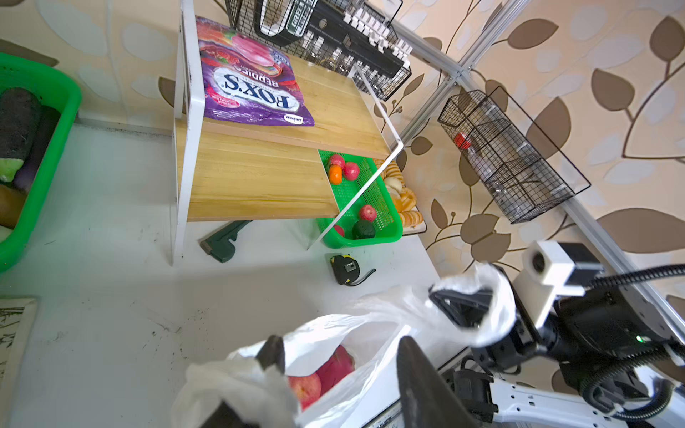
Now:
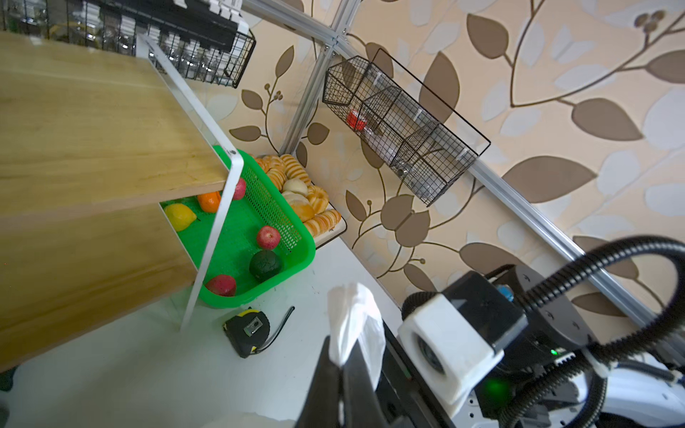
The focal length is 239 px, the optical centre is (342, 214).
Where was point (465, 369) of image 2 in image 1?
moved
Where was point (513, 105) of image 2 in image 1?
[624, 156]
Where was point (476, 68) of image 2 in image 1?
[593, 116]
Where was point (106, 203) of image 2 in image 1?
[348, 149]
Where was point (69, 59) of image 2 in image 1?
[327, 76]
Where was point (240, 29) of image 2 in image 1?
[404, 65]
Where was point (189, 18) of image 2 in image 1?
[381, 58]
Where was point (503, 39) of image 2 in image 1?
[628, 95]
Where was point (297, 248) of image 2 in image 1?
[386, 227]
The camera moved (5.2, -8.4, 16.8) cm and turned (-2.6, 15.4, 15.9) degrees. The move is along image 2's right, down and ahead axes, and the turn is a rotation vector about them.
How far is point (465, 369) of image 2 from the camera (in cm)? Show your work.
In image 1: it moved, so can't triangulate
Estimated depth: about 9.8 cm
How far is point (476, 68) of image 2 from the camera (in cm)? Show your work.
In image 1: (593, 116)
Lens distortion: small, but non-square pixels can throw off triangulation
Estimated depth: about 52.6 cm
